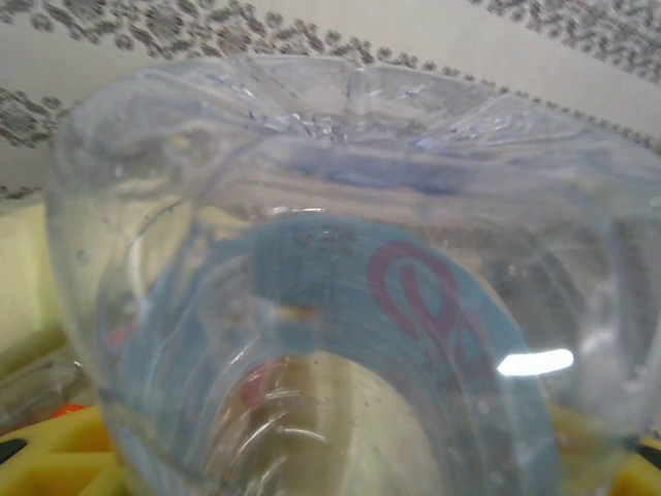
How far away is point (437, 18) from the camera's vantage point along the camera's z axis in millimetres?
397

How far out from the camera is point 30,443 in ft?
0.21

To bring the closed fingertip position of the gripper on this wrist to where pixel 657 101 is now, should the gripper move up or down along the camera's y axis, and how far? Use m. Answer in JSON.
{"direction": "up", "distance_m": 0.247}

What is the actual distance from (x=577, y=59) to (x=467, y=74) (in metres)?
0.14

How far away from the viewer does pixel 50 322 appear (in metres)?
0.34

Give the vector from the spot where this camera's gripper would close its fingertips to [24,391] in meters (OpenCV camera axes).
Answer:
(-0.241, 0.078, 0.228)

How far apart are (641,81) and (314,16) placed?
45.8cm

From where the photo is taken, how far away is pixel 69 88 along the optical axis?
371 mm

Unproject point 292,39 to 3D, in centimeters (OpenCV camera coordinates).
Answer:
(-2.9, -20.1, 38.4)

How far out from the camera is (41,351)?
13.85 inches

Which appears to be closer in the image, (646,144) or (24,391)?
(24,391)

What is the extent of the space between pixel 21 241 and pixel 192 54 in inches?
8.71

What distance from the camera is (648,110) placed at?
1.913ft

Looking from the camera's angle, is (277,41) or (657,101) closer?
(277,41)

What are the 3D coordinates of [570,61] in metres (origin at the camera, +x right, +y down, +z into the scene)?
(0.295, -0.226, 0.479)

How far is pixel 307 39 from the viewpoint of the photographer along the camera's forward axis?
1.270ft

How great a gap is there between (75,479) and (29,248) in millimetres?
267

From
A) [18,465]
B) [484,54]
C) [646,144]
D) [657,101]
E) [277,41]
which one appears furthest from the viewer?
[646,144]

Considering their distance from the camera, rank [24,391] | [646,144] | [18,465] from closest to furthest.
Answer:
1. [18,465]
2. [24,391]
3. [646,144]

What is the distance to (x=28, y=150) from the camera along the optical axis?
0.42m

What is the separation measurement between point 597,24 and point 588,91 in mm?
104

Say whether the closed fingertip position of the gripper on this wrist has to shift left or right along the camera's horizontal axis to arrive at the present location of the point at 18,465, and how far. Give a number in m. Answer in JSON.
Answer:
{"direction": "left", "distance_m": 0.044}

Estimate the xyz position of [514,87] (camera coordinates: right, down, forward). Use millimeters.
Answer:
(235, -202, 495)

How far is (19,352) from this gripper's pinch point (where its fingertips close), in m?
0.34

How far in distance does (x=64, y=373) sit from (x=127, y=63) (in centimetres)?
28.7

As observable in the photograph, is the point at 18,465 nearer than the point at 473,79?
Yes

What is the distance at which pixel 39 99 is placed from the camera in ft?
1.22
